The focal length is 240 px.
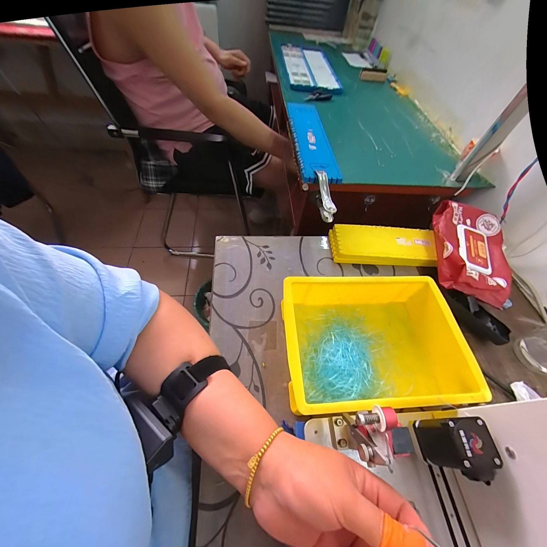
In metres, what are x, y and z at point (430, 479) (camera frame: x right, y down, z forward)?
(0.181, 0.238, 0.278)

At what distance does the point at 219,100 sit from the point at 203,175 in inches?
11.63

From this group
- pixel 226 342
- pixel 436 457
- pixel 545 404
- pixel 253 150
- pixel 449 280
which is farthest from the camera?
pixel 253 150

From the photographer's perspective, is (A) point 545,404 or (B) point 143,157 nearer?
(A) point 545,404

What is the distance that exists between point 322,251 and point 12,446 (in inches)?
17.90

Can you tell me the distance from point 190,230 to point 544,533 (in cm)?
156.9

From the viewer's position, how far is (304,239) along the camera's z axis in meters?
0.505

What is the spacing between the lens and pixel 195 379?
247 mm

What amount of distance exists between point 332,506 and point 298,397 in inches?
4.05

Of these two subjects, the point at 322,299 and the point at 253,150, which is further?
the point at 253,150

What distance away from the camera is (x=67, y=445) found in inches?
6.19

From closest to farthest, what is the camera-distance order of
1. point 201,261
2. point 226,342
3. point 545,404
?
1. point 545,404
2. point 226,342
3. point 201,261

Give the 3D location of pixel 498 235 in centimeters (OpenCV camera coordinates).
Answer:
(44.3, -7.6, 47.3)

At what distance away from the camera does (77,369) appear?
16.8 centimetres

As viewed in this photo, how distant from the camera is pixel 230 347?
0.368m

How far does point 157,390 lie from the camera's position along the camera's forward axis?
258mm

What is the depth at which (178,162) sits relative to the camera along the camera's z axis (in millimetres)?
997

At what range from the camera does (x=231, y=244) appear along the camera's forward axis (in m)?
0.482

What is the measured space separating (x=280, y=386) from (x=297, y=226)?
1.410 feet

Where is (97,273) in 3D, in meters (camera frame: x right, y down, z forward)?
(-0.181, 0.000, 0.247)

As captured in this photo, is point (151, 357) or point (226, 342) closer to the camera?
point (151, 357)

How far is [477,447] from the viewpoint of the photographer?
0.744 feet

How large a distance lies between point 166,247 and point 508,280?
1.379 meters
